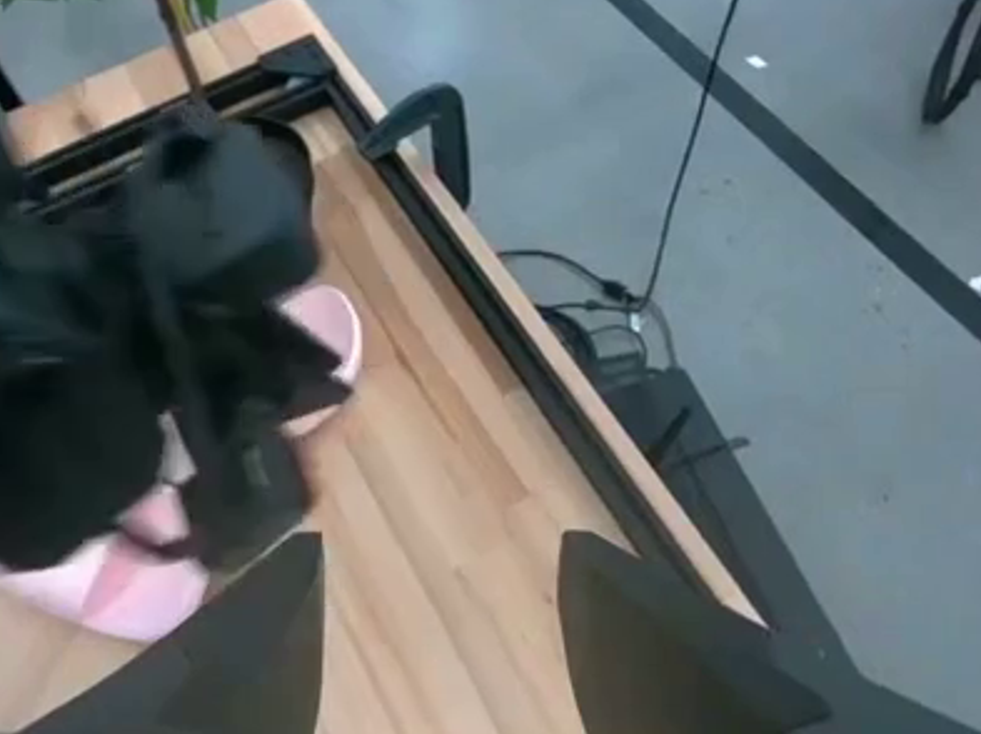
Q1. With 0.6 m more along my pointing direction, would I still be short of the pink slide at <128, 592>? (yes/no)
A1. no

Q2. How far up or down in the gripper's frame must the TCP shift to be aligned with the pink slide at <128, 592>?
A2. down by 0.210 m

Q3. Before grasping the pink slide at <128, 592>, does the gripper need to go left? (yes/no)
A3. yes

